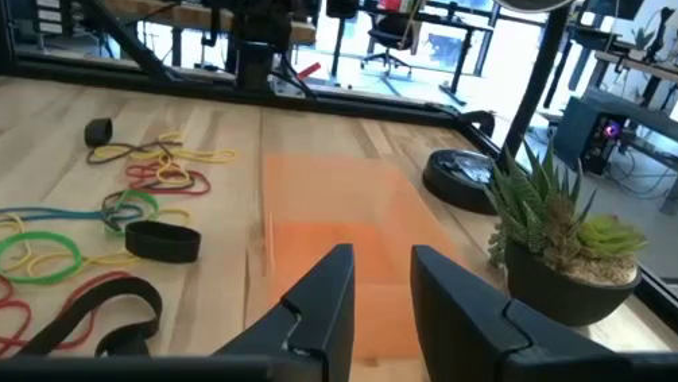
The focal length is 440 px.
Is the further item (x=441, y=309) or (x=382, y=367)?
(x=382, y=367)

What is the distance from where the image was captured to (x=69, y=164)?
17.61 inches

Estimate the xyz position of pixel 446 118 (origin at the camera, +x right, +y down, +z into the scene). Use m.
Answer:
(0.195, -0.131, 0.788)

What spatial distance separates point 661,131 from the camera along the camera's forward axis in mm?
2973

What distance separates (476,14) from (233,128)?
4386mm

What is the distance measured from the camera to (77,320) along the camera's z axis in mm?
270

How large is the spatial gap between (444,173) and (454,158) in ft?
0.19

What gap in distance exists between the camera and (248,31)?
2.188 ft

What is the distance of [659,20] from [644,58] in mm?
265

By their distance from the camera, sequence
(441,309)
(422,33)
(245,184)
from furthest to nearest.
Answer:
(422,33)
(245,184)
(441,309)

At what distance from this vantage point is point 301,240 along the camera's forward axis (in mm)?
395

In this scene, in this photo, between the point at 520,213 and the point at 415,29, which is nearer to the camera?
the point at 520,213

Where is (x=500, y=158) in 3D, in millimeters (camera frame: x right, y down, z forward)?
(203, -41, 545)

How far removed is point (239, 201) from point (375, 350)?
0.715 feet

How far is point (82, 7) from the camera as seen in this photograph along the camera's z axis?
2.129 ft

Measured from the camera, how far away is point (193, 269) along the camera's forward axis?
1.109 feet

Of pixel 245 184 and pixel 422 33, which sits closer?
pixel 245 184

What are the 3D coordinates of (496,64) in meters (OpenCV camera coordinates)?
(1.717, -1.377, 4.719)

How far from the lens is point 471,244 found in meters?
0.44

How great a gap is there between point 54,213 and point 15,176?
81 mm

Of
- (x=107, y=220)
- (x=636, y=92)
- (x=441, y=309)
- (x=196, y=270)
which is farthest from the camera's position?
(x=636, y=92)

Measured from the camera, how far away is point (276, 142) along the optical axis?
593 millimetres

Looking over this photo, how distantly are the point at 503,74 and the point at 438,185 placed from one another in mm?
4700
